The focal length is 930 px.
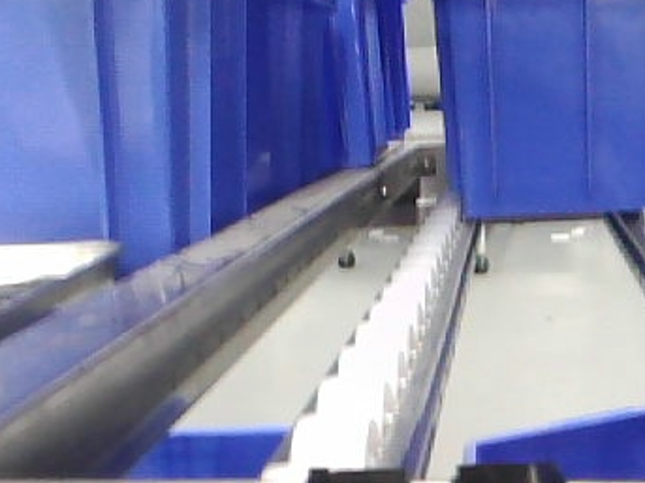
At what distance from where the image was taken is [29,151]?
1.598ft

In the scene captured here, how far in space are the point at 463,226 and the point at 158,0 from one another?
12.37 inches

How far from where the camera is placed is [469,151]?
0.663 m

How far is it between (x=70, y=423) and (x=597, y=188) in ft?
1.547

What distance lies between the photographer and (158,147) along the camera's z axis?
476mm

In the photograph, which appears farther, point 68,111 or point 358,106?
point 358,106

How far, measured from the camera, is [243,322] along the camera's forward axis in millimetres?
450

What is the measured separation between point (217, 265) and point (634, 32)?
0.333m

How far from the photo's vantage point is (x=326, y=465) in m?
0.241

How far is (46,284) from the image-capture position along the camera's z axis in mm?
427

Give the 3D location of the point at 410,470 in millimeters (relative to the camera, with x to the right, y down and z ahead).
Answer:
(29, 77, 305)

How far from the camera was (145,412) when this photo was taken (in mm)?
326

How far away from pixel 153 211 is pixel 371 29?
0.520m

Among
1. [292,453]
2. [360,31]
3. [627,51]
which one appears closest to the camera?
[292,453]

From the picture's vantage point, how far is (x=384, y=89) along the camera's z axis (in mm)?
1085

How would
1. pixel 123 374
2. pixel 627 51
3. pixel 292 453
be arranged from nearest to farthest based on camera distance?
pixel 292 453 < pixel 123 374 < pixel 627 51

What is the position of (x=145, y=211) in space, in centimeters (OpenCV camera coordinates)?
(-8.9, -1.5, 48.5)

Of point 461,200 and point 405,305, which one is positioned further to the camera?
point 461,200

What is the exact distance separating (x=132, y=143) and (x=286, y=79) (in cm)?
23.8

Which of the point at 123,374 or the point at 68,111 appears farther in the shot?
the point at 68,111

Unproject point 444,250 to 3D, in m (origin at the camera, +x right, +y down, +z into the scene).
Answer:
(0.079, 0.006, 0.591)

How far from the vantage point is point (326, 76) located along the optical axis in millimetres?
823

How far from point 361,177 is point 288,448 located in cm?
62.3
